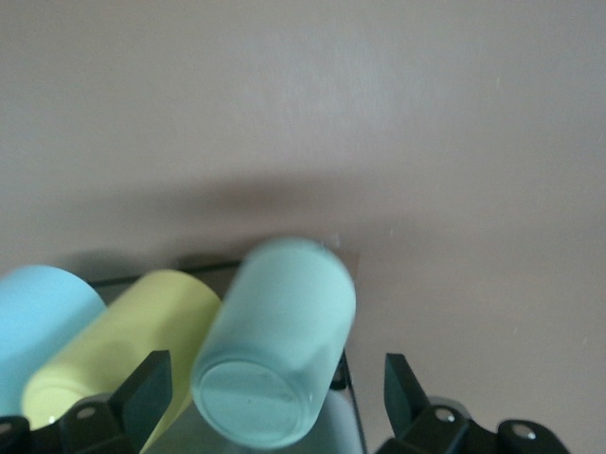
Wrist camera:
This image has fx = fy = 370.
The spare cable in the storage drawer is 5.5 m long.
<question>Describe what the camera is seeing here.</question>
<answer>Light blue, yellow and mint-green cups lean side by side in what looks like a dark-edged holder against a plain greyish surface, with black gripper fingers at the bottom.</answer>
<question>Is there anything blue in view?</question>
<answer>Yes, at the left edge.</answer>
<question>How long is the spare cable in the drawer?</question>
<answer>The spare cable is 5.5 m long.</answer>
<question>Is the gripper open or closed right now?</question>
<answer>The gripper is open, with a gap between its two fingers.</answer>
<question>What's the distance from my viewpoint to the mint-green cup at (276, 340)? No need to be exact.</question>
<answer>16cm</answer>
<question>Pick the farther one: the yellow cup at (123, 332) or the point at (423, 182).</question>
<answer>the point at (423, 182)</answer>
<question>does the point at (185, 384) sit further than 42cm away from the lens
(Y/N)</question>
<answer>N</answer>
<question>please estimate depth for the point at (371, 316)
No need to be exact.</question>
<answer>32cm</answer>
